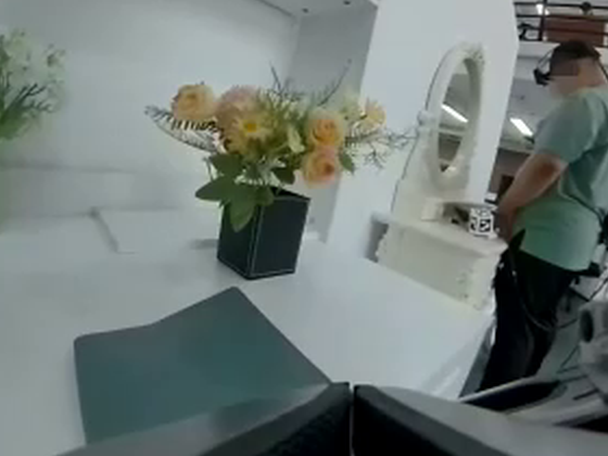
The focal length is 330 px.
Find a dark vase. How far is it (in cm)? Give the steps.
Pixel: (261, 248)
Endpoints: (222, 229), (300, 239)
Span in pixels = sqrt((300 - 222)^2 + (239 - 229)^2) = 79 px
Physical span ≈ 11.1 cm
Distance from the camera = focal length * physical span / span in pixels = 330 * 11.1 / 79 = 46.4 cm
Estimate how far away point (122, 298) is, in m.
0.312
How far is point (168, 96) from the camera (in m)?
0.582
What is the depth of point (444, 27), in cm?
125.1
